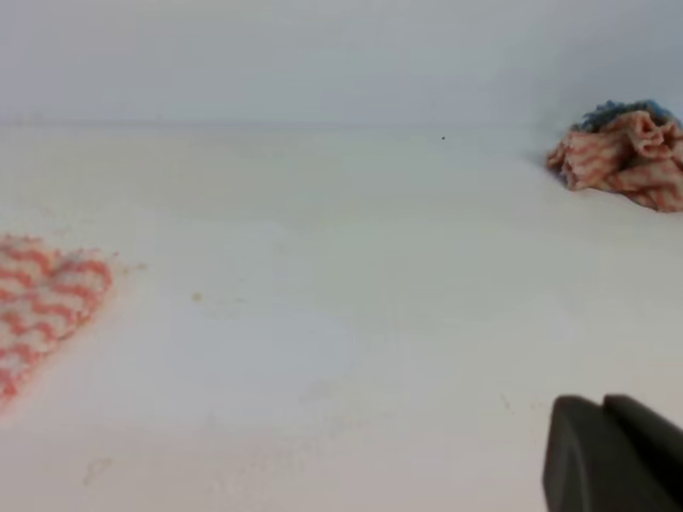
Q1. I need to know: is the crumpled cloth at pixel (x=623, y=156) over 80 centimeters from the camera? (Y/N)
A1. N.

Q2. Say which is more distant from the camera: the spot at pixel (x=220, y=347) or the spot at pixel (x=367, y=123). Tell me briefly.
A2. The spot at pixel (x=367, y=123) is the farther one.

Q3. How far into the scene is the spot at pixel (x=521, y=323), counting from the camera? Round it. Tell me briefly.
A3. It's roughly 41 centimeters from the lens.

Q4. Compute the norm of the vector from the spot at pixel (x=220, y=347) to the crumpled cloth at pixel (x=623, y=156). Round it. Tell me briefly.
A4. Around 40 centimeters.

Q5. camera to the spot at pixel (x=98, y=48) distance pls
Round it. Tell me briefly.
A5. Maybe 53 centimeters.

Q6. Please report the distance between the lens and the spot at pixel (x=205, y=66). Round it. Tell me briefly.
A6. It's roughly 56 centimeters from the lens.

